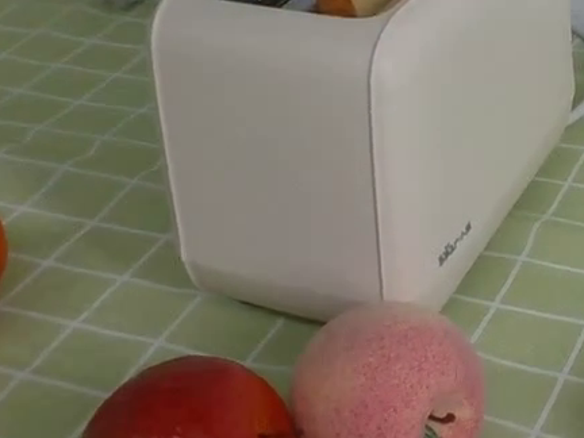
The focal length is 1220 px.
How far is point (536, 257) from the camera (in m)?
0.641
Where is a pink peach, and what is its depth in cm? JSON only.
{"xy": [390, 367], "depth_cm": 46.6}
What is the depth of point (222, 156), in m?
0.537
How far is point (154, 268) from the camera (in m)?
0.651
